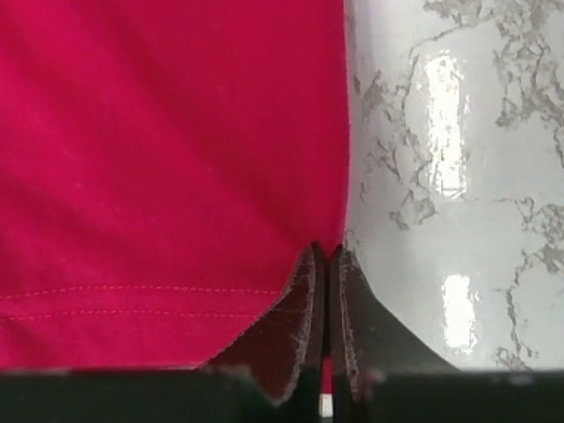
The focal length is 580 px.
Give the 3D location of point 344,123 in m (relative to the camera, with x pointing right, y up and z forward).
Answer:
(0.016, 0.022, 0.145)

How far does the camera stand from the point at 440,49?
0.461 feet

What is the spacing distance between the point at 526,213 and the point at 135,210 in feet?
0.34

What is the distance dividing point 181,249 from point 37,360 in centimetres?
5.4

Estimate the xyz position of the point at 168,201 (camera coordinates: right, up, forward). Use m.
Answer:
(-0.029, 0.003, 0.154)

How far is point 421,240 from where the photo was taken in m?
0.15

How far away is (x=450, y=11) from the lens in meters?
0.14

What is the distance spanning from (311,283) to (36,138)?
0.09 meters

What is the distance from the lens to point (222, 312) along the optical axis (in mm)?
161

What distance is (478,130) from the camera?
0.475ft

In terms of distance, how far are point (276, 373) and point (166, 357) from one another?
3.84 inches

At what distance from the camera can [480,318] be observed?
15.8 cm

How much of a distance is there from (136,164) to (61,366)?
0.06 metres

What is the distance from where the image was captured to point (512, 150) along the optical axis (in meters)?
0.14

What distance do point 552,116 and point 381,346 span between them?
0.09 m

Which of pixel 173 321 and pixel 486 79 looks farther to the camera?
pixel 173 321

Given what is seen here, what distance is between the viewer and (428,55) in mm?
141

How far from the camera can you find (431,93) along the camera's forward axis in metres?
0.14

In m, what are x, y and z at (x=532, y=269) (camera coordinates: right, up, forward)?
(0.068, -0.016, 0.153)
